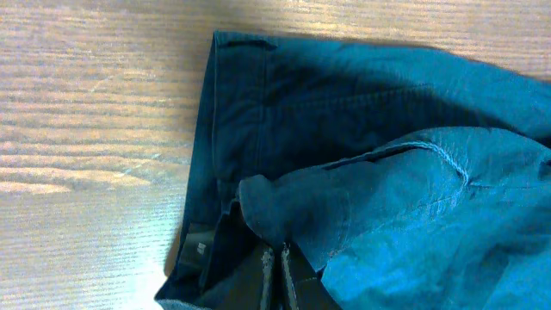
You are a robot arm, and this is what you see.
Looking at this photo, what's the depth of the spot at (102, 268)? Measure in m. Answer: The spot at (102, 268) sits about 0.223 m away.
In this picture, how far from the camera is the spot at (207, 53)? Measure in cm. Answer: I'd say 23.7 cm.
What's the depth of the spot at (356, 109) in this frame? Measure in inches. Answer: Depth: 10.5 in.
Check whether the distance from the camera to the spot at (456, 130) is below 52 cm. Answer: Yes.
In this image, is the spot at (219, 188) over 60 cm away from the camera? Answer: No.
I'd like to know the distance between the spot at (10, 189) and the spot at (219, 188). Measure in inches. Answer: Straight line: 6.1 in.
